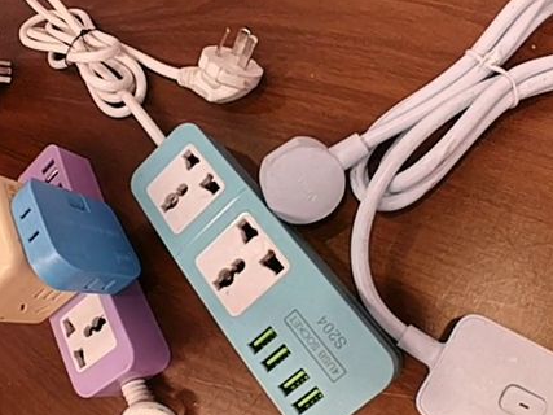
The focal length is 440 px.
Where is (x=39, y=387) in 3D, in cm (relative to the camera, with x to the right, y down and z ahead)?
(-16.1, 12.2, 25.2)

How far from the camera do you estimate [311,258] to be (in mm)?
179

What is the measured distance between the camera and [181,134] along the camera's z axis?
21.7 cm

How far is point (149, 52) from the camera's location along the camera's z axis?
11.40 inches

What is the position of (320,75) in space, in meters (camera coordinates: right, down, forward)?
(0.024, -0.072, 0.233)

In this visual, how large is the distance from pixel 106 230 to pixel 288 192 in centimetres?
9.7

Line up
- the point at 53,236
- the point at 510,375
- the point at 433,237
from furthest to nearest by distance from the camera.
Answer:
1. the point at 433,237
2. the point at 53,236
3. the point at 510,375

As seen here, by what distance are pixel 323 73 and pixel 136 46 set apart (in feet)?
0.492

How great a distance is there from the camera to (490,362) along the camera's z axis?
0.466 feet

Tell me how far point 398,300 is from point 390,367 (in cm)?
4.1

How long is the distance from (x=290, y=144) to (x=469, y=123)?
0.249ft

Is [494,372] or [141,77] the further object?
[141,77]

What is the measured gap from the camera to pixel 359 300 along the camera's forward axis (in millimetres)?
191

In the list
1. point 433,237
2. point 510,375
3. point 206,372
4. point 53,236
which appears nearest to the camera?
point 510,375

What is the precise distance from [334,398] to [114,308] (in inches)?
4.59

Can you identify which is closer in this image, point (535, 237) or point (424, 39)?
point (535, 237)

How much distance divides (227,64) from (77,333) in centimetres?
16.3

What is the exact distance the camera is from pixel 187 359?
217 mm

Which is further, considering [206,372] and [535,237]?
[206,372]

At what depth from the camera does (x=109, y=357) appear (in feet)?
0.652

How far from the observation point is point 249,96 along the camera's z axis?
24.6cm

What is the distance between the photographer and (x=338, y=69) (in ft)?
0.753

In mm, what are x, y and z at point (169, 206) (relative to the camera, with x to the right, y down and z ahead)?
(-53, 0, 213)
